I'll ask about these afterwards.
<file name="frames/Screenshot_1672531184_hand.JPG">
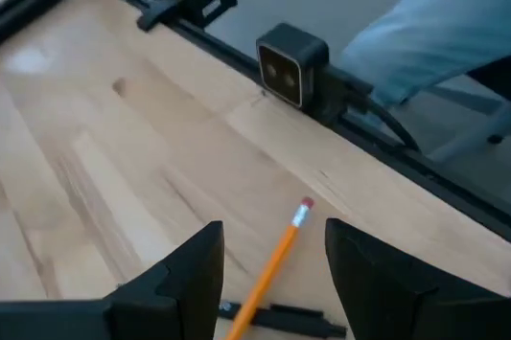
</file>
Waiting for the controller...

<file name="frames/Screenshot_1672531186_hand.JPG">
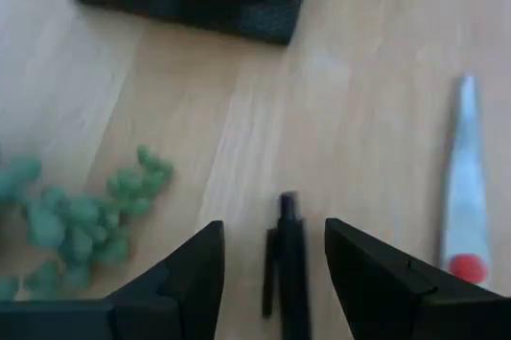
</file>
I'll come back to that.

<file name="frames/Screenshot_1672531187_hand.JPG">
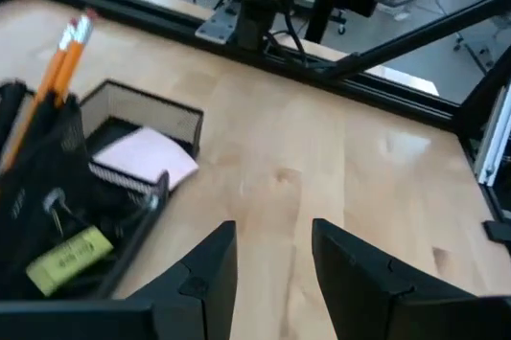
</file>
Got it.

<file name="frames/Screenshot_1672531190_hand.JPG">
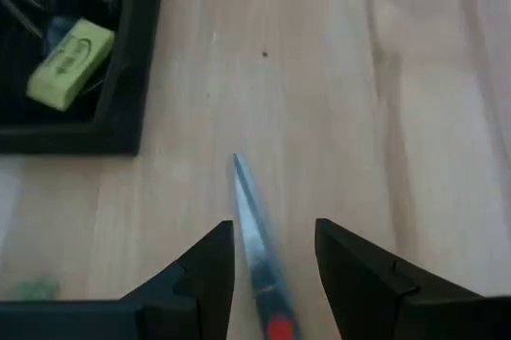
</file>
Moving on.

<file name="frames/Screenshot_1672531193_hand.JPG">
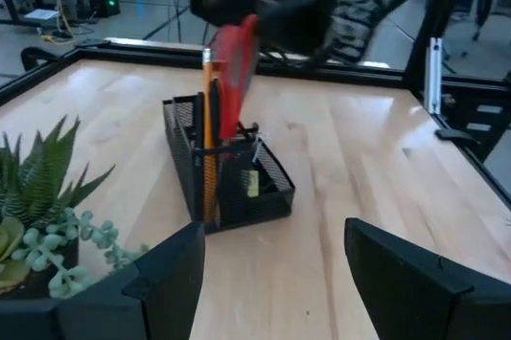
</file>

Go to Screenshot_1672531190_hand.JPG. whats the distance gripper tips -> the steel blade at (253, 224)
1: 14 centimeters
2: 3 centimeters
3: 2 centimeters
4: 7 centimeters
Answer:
2: 3 centimeters
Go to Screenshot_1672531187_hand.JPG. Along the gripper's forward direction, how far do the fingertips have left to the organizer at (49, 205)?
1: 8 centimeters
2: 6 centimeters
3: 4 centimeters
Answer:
1: 8 centimeters
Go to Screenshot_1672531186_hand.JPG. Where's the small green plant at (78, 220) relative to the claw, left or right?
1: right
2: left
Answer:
2: left
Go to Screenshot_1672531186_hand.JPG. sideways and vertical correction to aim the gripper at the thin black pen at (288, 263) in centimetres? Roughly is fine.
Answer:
right 1 centimeter and down 1 centimeter
